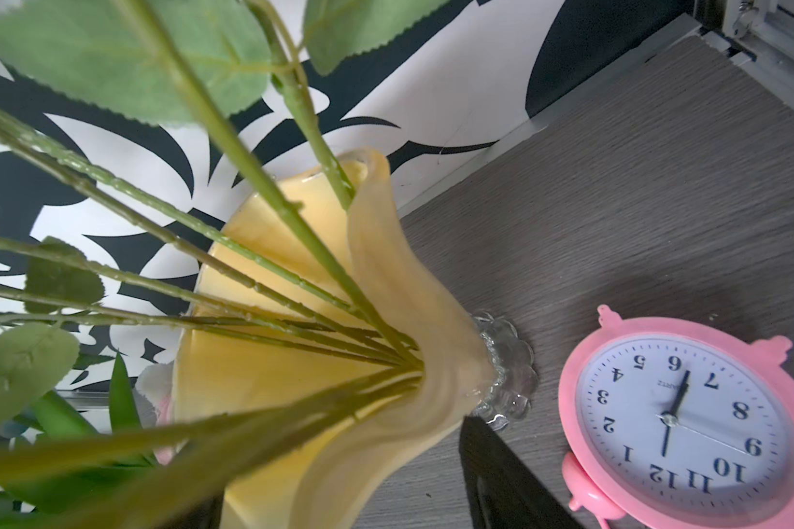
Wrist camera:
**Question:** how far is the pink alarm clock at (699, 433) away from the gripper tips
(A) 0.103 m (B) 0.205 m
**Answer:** B

